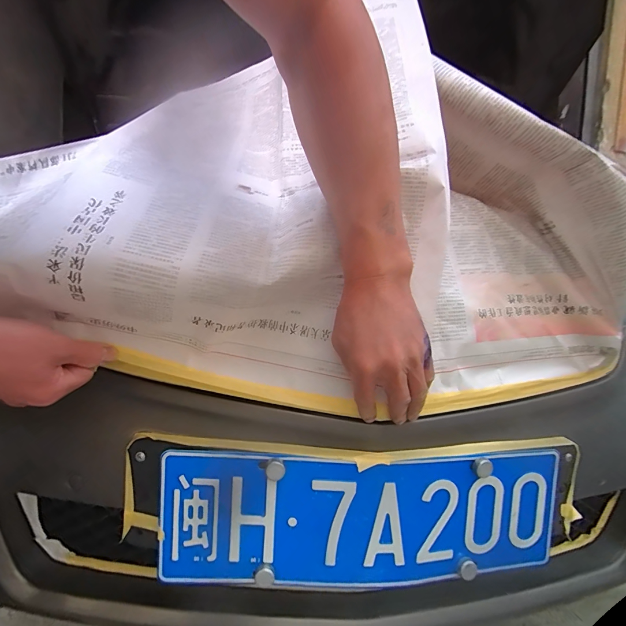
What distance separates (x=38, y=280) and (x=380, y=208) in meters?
0.286

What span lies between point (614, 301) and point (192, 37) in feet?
3.714

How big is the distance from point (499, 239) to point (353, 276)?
255 mm

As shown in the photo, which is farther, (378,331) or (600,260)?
(600,260)

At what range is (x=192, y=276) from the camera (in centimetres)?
28.3

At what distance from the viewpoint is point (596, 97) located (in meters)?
1.435

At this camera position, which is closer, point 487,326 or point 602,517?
point 487,326

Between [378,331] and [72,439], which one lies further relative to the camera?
[72,439]

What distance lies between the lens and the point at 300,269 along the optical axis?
1.001ft

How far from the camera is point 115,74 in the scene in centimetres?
100.7

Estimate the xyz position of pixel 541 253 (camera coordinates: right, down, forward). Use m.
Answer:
(0.297, -0.077, 0.419)

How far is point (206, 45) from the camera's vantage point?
88.4 centimetres

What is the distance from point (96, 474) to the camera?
1.125 ft

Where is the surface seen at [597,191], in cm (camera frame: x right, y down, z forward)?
(33.0, -14.1, 37.3)

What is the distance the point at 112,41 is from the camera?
3.105 feet

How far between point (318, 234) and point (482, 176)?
297mm

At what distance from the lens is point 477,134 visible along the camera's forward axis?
1.302 ft

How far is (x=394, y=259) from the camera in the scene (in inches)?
11.10

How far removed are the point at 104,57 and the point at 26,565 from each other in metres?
1.276

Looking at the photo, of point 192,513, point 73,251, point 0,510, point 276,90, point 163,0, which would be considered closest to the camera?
point 73,251

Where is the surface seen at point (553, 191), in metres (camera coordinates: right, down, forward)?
(0.313, -0.158, 0.419)

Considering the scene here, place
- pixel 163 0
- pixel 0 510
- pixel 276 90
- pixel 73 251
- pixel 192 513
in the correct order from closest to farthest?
1. pixel 73 251
2. pixel 192 513
3. pixel 0 510
4. pixel 276 90
5. pixel 163 0

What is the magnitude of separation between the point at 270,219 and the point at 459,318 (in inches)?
9.47
